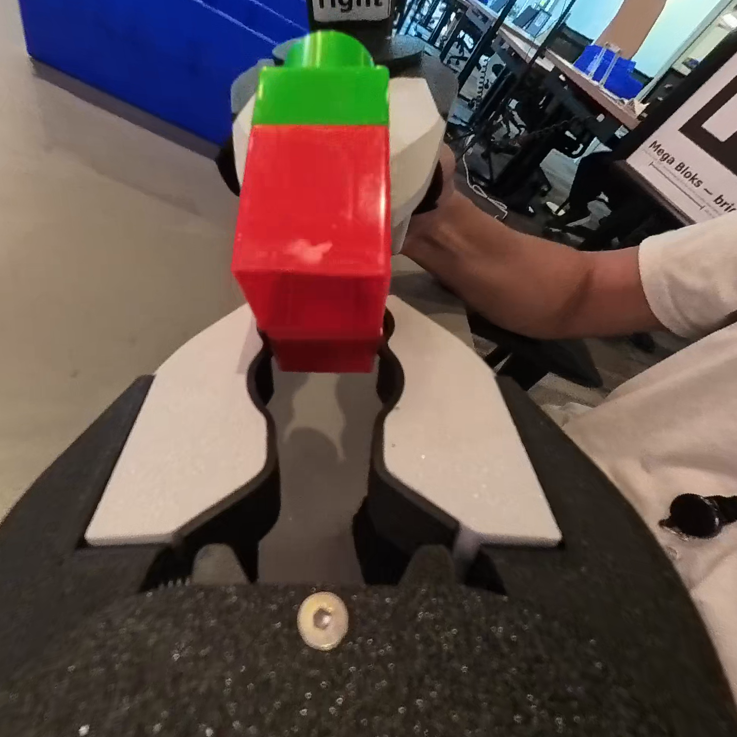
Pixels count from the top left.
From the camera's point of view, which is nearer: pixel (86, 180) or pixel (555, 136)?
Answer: Pixel (86, 180).
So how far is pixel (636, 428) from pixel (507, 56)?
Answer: Roughly 3539 mm.
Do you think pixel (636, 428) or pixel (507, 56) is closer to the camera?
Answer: Pixel (636, 428).
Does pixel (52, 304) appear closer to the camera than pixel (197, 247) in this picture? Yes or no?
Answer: Yes.
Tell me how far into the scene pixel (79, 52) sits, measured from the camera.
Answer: Roughly 294 mm.
